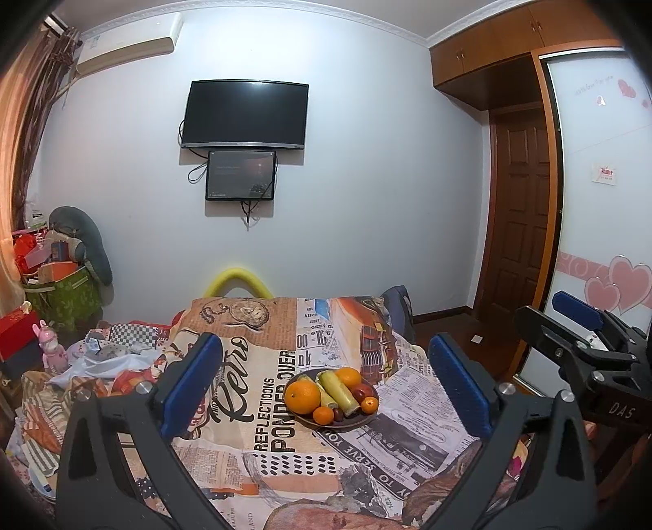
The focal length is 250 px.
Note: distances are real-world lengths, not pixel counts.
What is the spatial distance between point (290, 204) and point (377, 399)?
4.082ft

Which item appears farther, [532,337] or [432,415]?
[432,415]

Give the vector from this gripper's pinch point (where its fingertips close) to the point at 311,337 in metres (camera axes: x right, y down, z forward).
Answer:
(-0.042, 0.178, 0.562)

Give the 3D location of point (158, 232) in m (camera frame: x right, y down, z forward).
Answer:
(-1.008, -0.181, 1.247)

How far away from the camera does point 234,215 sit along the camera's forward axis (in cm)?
138.6

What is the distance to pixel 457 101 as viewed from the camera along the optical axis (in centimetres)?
166.1

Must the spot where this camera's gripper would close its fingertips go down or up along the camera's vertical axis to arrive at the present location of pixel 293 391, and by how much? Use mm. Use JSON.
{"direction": "down", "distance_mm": 193}

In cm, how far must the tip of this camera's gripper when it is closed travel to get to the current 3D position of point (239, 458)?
35.0

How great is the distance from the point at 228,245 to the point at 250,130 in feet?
2.249

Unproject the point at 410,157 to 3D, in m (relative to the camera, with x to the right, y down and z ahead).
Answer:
(0.611, -0.774, 1.649)

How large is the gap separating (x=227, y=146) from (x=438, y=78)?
1.718 metres

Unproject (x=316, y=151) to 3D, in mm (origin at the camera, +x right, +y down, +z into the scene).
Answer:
(-64, -687, 1445)

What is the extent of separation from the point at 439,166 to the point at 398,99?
0.620 meters

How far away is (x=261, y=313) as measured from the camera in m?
0.760

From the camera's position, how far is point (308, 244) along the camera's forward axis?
1570 millimetres

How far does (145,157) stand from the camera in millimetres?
1110

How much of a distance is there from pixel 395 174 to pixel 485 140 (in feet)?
3.796

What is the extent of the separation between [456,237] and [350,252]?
3.346ft

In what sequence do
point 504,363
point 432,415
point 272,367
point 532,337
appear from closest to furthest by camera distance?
point 532,337, point 432,415, point 272,367, point 504,363

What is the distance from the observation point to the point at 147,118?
104.6 cm

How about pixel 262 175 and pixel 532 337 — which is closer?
pixel 532 337

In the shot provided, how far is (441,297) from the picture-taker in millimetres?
2076

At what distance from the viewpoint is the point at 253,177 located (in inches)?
50.98

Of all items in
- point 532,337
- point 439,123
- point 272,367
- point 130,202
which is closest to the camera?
point 532,337

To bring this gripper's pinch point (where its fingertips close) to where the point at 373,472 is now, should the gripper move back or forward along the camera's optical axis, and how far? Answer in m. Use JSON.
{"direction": "forward", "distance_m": 0.152}

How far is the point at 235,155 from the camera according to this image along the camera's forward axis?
4.051 feet
